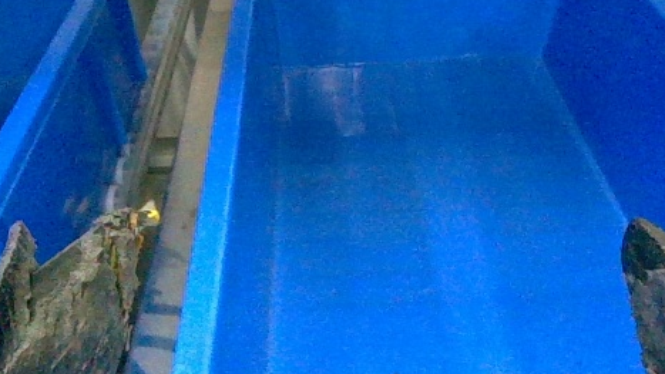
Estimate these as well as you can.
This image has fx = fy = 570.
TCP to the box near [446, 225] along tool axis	0.314 m.
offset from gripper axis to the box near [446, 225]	Right 0.094 m and down 0.281 m.
